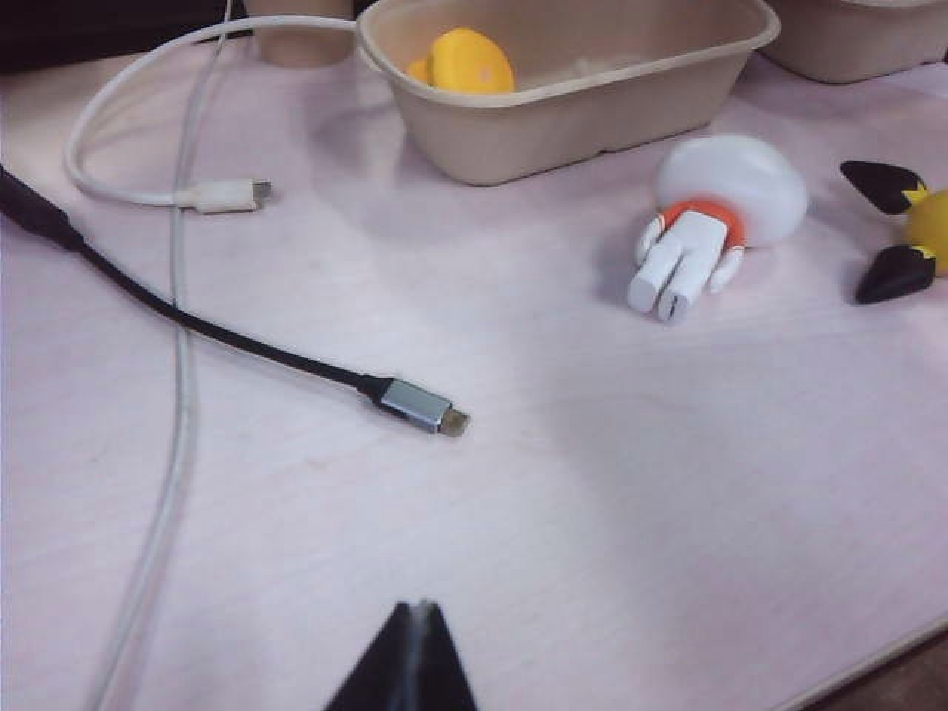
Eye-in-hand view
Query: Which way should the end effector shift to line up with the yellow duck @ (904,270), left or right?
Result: right
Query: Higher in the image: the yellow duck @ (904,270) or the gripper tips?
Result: the yellow duck @ (904,270)
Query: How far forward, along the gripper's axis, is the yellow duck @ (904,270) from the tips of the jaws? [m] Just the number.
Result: 0.17
